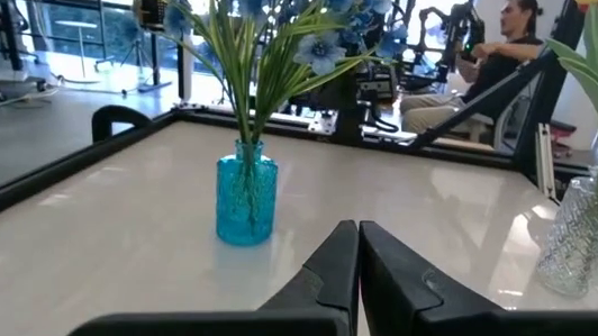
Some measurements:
[request] Give me the range from the camera to the spot at pixel column 459, row 243. In mm, please.
[reply] 444 millimeters
[request] Give me the range from the camera to the spot at pixel column 172, row 15. In mm, please.
[reply] 347 millimeters
[request] Give me the range from the camera to the spot at pixel column 179, row 93. In mm, please.
[reply] 3890 millimeters
[request] Give me the range from the camera to the spot at pixel column 343, row 245. In mm, please.
[reply] 86 millimeters
[request] Give me the range from the camera to the spot at pixel column 97, row 190. In mm, please.
[reply] 486 millimeters
[request] Give me the range from the camera to the spot at pixel column 358, row 35. In mm, please.
[reply] 278 millimeters
[request] More than 500 millimeters between the camera and the spot at pixel column 91, row 273?
[reply] no
[request] What's the length of the vector from the spot at pixel column 91, row 273 to the spot at pixel column 459, row 243 (mm)?
[reply] 404 millimeters
